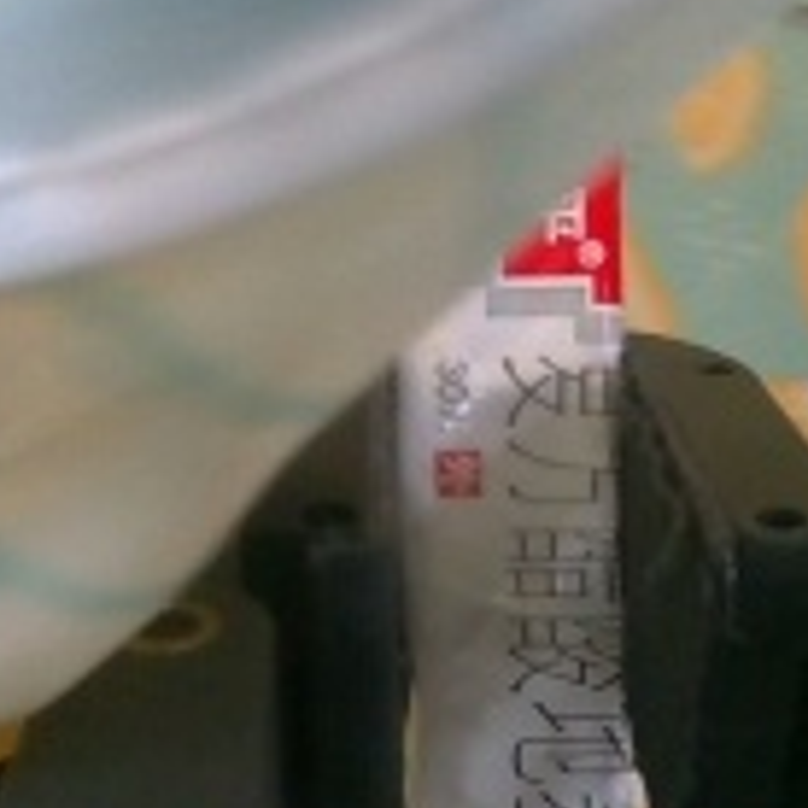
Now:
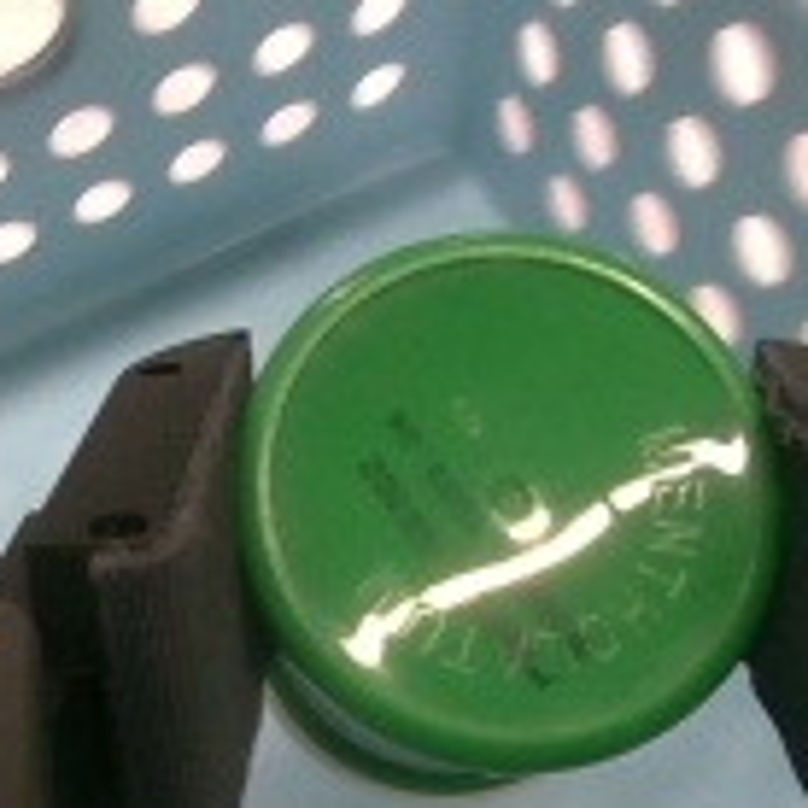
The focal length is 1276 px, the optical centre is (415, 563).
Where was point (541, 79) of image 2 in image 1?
out of view
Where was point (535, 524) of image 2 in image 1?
moved
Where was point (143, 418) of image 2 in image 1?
on the gripper
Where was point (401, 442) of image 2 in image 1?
moved
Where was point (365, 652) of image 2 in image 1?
moved
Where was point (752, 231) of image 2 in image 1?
out of view
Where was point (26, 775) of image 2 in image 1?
on the gripper
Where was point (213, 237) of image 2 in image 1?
out of view
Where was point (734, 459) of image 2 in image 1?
moved
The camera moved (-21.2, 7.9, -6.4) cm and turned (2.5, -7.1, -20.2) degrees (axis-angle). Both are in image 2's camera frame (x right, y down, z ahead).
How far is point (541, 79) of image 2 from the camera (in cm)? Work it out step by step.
In image 1: out of view, so can't triangulate
Estimated depth ≈ 17.5 cm
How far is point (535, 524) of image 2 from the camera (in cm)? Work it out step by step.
In image 1: it moved, so can't triangulate
Estimated depth ≈ 8.2 cm
